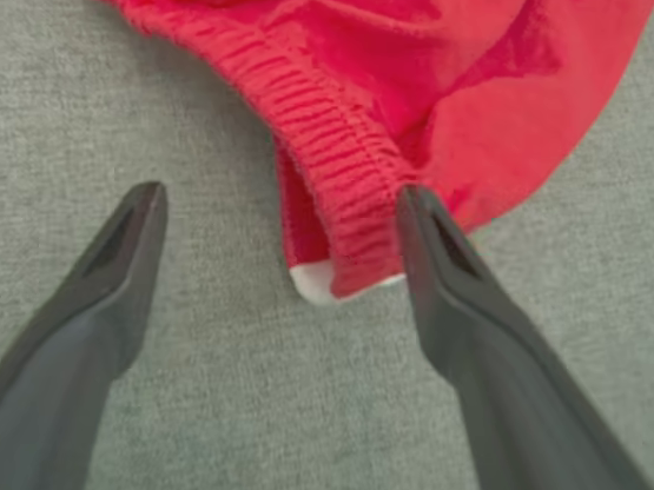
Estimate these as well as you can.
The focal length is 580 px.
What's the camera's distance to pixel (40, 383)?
6.8 cm
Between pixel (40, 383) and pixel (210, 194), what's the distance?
7.1 cm
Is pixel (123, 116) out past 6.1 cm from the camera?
yes
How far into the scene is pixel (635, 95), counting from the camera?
19.4 cm
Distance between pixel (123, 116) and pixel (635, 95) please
16.4 cm
